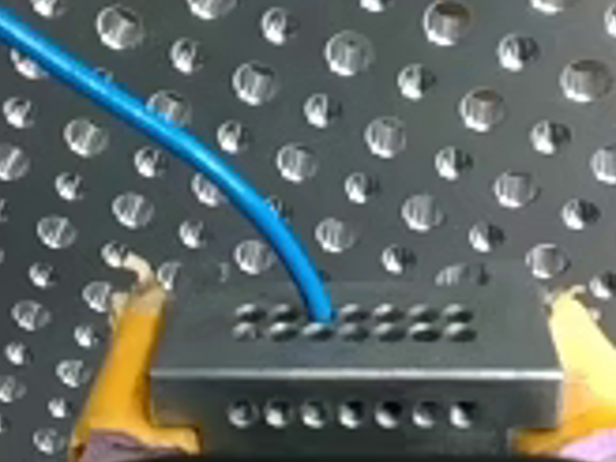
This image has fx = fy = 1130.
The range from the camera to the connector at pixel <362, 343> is 11.6 cm.
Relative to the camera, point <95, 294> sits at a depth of 26.5 cm.
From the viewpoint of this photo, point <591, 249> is 23.5 cm away.
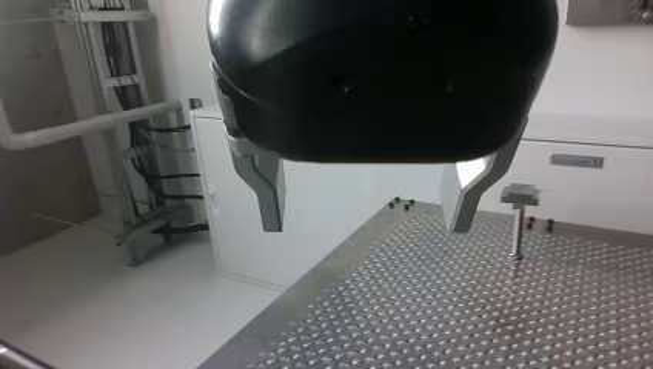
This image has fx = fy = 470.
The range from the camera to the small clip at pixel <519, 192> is 60.2 cm.
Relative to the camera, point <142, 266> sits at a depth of 213.4 cm.
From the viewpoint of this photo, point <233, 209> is 181.8 cm away.
